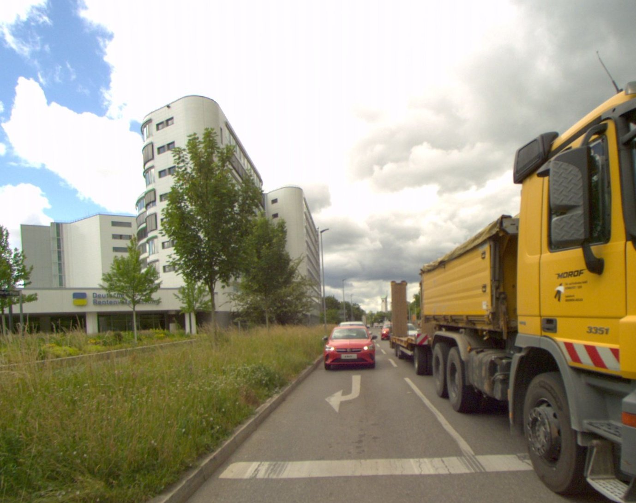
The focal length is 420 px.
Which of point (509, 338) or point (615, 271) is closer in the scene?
point (615, 271)

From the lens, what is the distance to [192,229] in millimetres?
11931

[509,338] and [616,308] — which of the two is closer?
[616,308]

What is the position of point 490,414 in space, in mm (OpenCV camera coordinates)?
(2803, 2619, 6295)

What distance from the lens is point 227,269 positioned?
502 inches

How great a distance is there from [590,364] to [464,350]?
394 centimetres

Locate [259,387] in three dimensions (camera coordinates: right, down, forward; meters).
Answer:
(-1.17, 2.70, 8.14)

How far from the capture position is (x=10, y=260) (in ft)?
78.6

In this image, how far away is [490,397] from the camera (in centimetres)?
493

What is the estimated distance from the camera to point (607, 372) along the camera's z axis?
2.41 meters

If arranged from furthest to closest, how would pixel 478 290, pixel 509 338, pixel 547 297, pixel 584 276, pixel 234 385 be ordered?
1. pixel 234 385
2. pixel 478 290
3. pixel 509 338
4. pixel 547 297
5. pixel 584 276

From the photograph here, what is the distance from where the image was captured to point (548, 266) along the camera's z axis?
9.47ft

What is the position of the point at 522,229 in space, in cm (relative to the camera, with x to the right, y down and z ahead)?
(192, -20, 391)

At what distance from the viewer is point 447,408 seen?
728 centimetres

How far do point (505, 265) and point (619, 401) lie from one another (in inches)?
108

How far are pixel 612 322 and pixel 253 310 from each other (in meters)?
28.2

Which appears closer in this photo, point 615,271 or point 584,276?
point 615,271

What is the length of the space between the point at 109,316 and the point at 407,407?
51974 mm

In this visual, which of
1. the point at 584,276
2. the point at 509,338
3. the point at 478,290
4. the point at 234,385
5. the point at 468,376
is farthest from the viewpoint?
the point at 234,385

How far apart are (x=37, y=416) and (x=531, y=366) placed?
16.3 ft

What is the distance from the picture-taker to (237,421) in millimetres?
5935

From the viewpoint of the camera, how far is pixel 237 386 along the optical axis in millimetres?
7792

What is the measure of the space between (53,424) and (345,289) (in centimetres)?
6204
